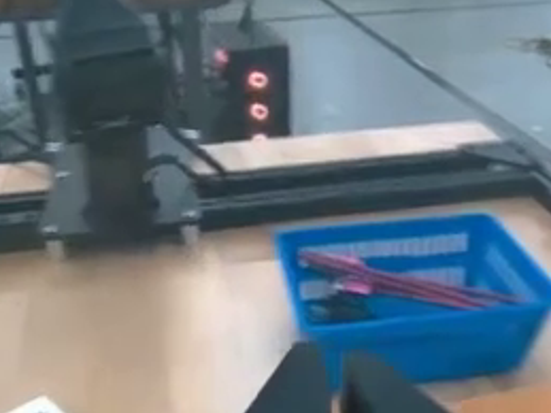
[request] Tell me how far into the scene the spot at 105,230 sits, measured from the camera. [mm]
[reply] 552
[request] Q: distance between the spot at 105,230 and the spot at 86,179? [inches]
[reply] 1.8
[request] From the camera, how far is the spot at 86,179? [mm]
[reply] 563
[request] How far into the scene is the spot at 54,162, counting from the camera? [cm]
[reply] 65.1
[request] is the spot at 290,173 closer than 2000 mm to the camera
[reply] Yes
